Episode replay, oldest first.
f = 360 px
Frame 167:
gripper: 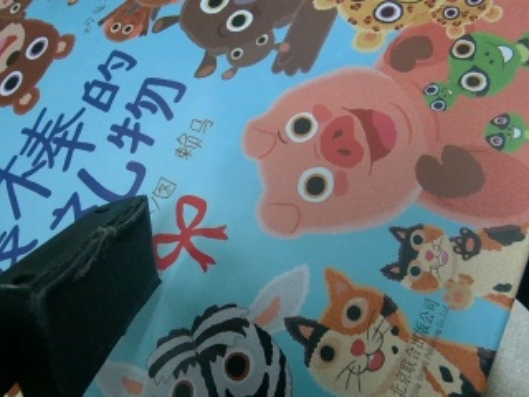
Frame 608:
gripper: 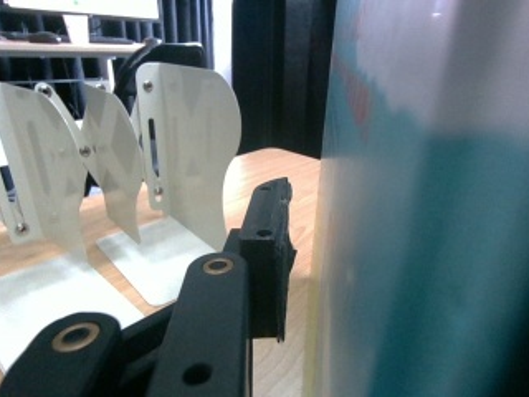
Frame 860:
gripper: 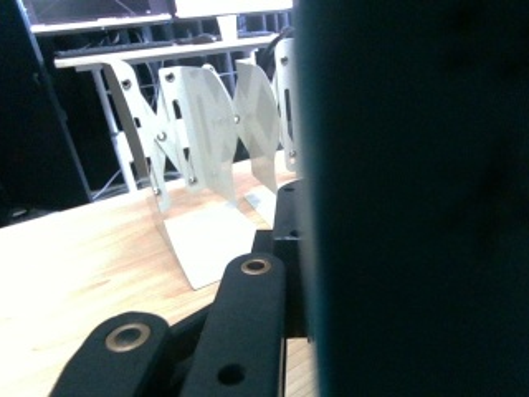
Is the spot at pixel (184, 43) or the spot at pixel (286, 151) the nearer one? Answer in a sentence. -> The spot at pixel (286, 151) sits closer.
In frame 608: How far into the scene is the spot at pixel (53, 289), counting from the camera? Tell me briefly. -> Looks like 30.9 cm.
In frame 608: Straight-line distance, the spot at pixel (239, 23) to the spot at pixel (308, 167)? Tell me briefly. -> Roughly 106.1 cm.
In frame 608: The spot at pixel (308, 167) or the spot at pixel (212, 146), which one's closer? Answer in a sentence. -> I'd say the spot at pixel (212, 146).
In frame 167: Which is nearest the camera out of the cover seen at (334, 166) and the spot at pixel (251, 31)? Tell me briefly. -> The cover seen at (334, 166), it seems.
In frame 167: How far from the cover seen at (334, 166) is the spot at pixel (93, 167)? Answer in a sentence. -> It's about 7.5 cm.
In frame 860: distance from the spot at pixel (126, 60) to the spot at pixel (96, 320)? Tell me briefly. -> About 128.9 cm, straight-line.
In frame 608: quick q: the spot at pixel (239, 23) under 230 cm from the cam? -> yes
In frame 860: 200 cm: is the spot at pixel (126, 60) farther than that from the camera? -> no
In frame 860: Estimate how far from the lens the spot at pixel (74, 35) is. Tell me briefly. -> Depth: 152.8 cm.
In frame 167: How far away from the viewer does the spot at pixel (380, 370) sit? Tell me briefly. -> Roughly 6.9 cm from the viewpoint.
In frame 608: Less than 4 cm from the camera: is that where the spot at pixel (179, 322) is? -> no
